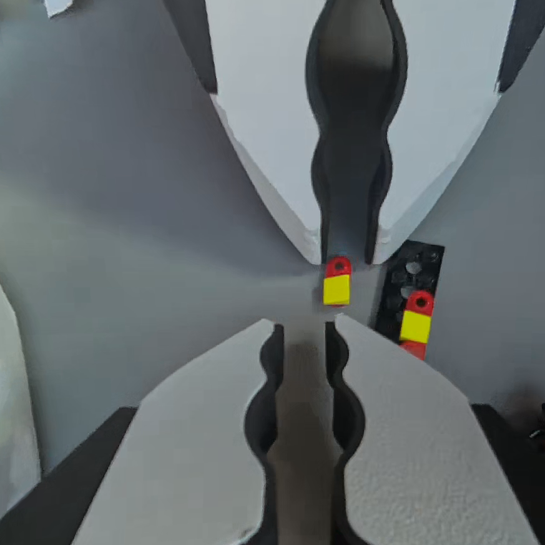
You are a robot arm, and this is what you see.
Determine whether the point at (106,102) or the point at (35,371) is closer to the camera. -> the point at (35,371)
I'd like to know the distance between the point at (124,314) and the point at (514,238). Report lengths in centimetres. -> 12.8 cm
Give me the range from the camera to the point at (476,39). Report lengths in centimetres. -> 11.5 cm
